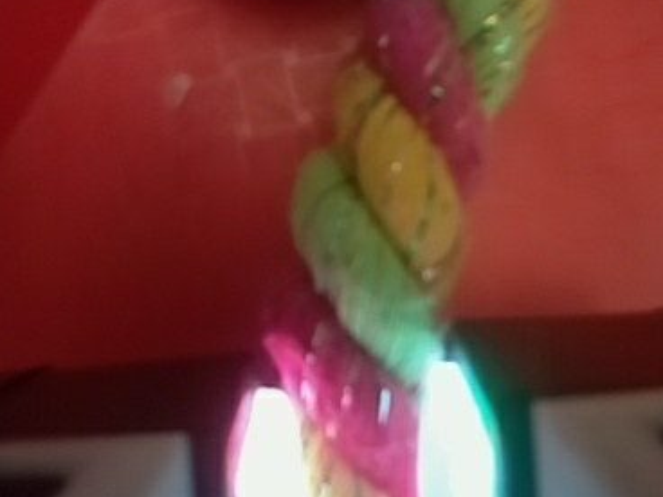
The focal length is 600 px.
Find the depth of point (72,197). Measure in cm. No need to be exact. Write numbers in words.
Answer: nine centimetres
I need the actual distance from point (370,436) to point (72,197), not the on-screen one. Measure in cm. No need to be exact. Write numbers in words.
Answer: five centimetres
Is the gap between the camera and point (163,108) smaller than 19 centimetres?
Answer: yes
